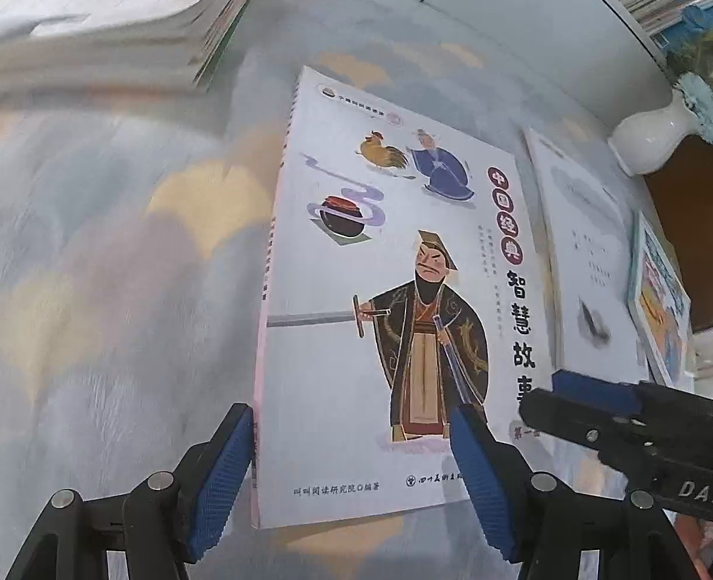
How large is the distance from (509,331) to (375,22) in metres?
0.286

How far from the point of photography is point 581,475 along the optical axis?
0.185 metres

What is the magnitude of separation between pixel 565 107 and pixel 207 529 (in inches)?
22.01

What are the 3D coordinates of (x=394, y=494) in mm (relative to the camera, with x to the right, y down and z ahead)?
(17, 86, 136)

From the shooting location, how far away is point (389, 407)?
0.486ft

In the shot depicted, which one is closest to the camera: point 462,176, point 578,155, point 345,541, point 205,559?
point 205,559

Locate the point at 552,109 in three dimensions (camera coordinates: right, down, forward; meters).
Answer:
(0.243, -0.229, 0.362)

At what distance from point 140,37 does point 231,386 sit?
16.0 centimetres

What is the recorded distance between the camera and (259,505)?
11.4 centimetres

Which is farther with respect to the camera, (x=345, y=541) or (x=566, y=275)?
(x=566, y=275)

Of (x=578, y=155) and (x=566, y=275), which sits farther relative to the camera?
(x=578, y=155)

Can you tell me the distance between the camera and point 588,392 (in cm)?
14.1

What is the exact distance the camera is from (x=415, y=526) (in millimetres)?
134

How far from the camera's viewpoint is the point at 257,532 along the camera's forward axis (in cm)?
11.0

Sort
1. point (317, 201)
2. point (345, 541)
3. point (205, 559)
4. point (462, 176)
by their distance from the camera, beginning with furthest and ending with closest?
point (462, 176)
point (317, 201)
point (345, 541)
point (205, 559)

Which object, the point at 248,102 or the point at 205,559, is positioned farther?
the point at 248,102

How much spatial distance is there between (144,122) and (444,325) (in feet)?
0.596

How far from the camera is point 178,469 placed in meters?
0.075

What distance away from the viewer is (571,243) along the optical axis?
25.3cm

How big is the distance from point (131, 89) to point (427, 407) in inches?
8.48

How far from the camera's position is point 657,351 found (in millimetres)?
262

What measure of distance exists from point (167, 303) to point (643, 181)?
2.348 feet

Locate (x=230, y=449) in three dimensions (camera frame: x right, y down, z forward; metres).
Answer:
(-0.035, 0.044, 0.089)
